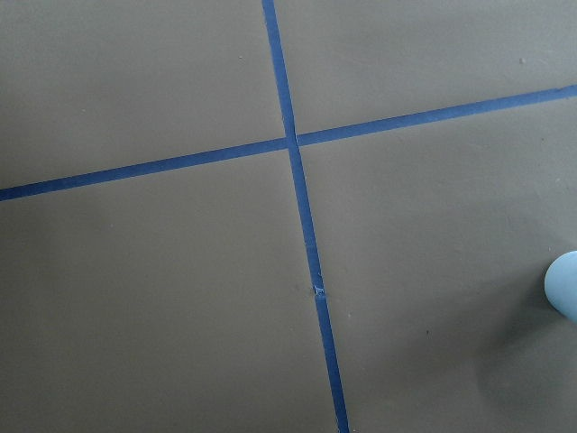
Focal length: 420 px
Q1. Compute the depth of the spot at pixel (x=488, y=162) in camera coordinates. Measure in mm. Tell me briefly.
A1. About 364 mm from the camera.

Q2. What's the distance from my viewpoint to the spot at pixel (x=519, y=101)? Measure in mm. Tell me briefly.
A2. I'd estimate 361 mm.

Q3. Depth estimate for the spot at pixel (x=408, y=313), please. Measure in mm. Tell me briefly.
A3. Close to 372 mm.

Q4. What's the camera depth reading for the spot at pixel (x=212, y=62)? Measure in mm. Tell me briefly.
A4. The spot at pixel (x=212, y=62) sits about 362 mm away.

Q5. The spot at pixel (x=199, y=19) is how far from the camera? Measure in mm. Tell me briefly.
A5. Somewhere near 360 mm.

Q6. Checking: how far is the spot at pixel (x=233, y=327) from my camera right now? Measure in mm. Tell me briefly.
A6. 373 mm, roughly.

Q7. How far apart are the spot at pixel (x=488, y=162) and the spot at pixel (x=199, y=19) in real space, point to point? Measure in mm. Tell me briefly.
A7. 278 mm

Q8. If you stretched a string from the spot at pixel (x=212, y=62) straight to the spot at pixel (x=348, y=258), how long would it be? Measure in mm. Tell me briefly.
A8. approx 207 mm

